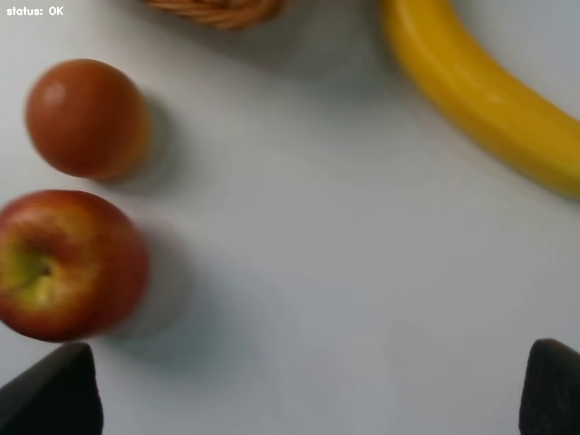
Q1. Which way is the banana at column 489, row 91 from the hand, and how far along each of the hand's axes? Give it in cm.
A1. right: 10.7; up: 2.3; forward: 19.3

